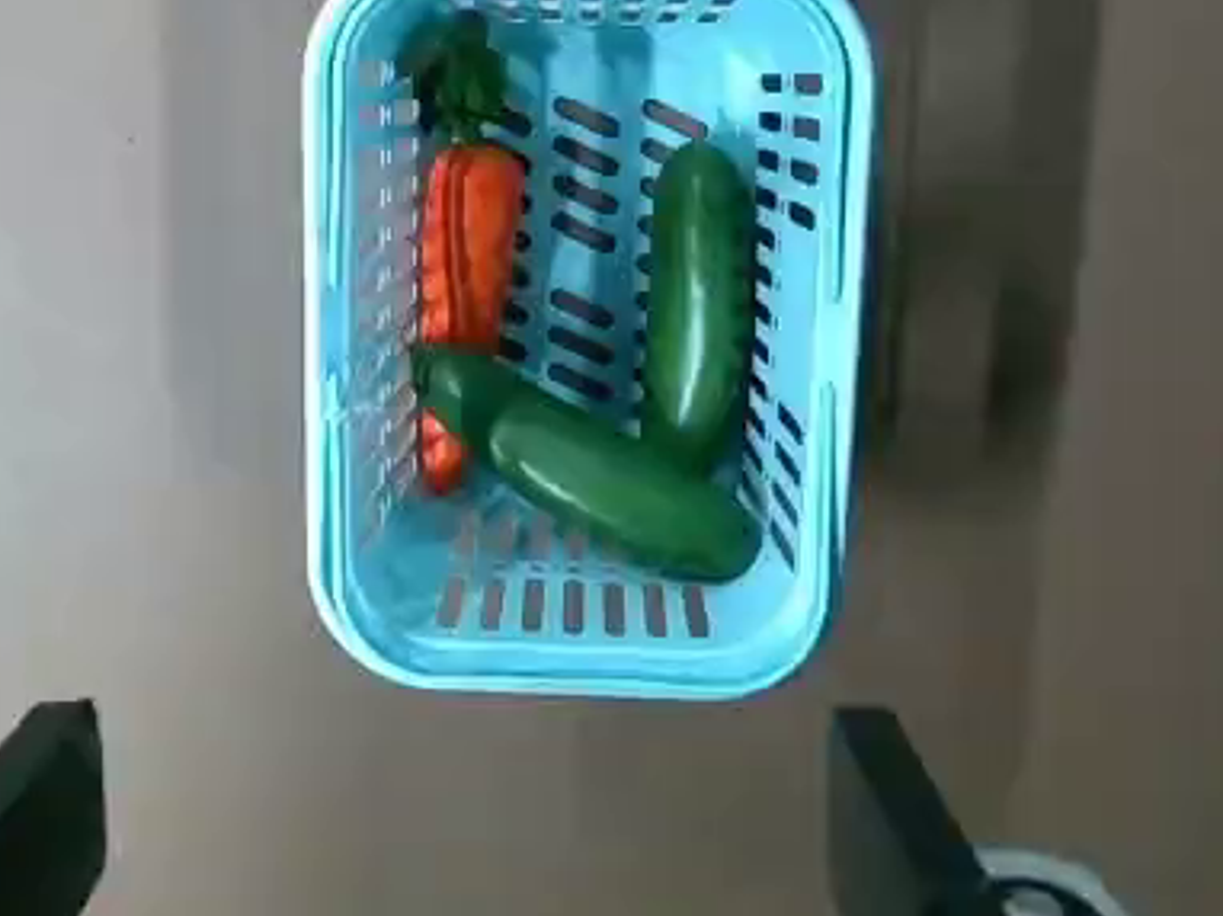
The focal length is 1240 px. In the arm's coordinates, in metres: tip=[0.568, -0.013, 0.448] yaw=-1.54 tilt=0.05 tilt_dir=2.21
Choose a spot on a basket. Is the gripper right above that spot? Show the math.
Basket: pixel (590, 315)
Going straight down, the gripper lands at: (566, 264)
Offset right in the picture ≈ 0.011 m
Offset up in the picture ≈ -0.024 m
Picture right, in the arm's axes = (cos(yaw), sin(yaw)) = (cos(-1.54), sin(-1.54)) = (0.031, -1.000)
Picture up, in the arm's axes = (-sin(yaw), cos(yaw)) = (1.000, 0.031)
Move = offset right × picture right + offset up × picture up = 0.011 × (0.031, -1.000) + (-0.024) × (1.000, 0.031) = (-0.024, -0.012) m
New position = tip + move = (0.568, -0.013) + (-0.024, -0.012) = (0.544, -0.025) m
Distance to move = √((-0.024)² + (-0.012)²) = 0.027 m
Lined up (within 0.02 m)? 0.027 ≥ 0.02, so no
